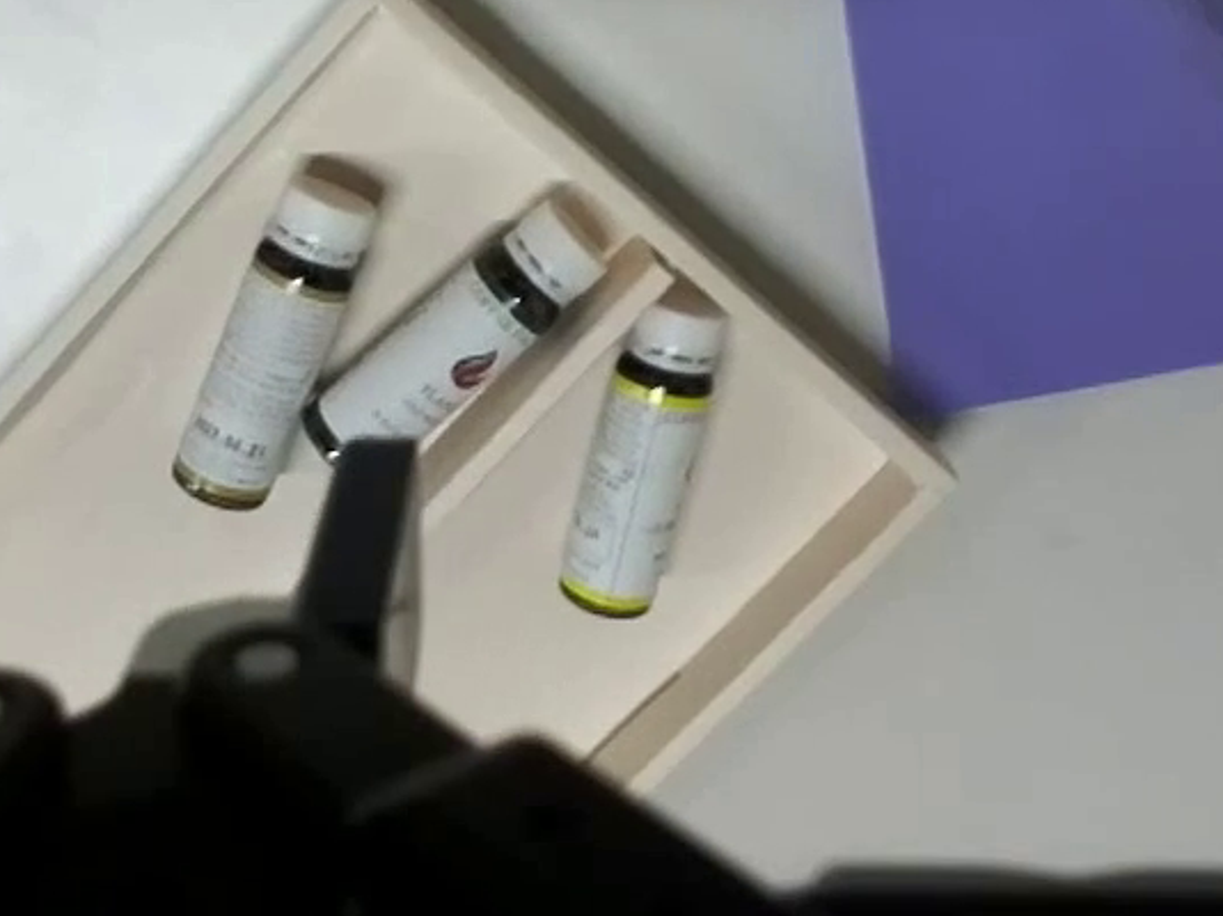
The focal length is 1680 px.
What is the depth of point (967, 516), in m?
0.424
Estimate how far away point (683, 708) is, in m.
0.422
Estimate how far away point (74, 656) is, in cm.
42.1
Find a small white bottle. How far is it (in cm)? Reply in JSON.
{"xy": [296, 285], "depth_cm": 37.1}
